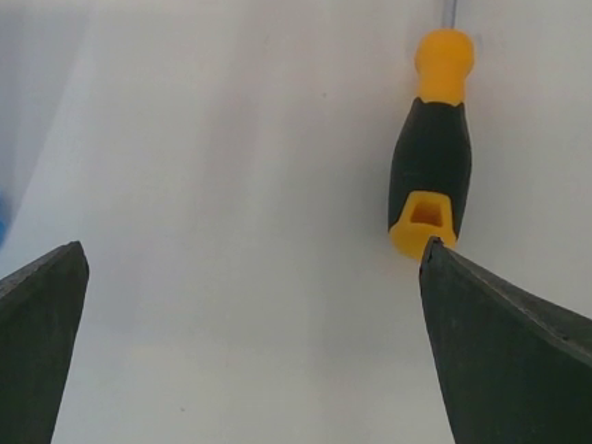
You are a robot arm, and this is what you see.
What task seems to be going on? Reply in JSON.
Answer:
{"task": "picking up a screwdriver"}
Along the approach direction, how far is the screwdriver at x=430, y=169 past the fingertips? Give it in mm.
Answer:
68 mm
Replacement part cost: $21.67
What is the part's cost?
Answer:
$21.67
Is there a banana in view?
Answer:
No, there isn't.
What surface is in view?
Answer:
A plain white surface
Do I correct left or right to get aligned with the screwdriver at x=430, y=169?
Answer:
Right
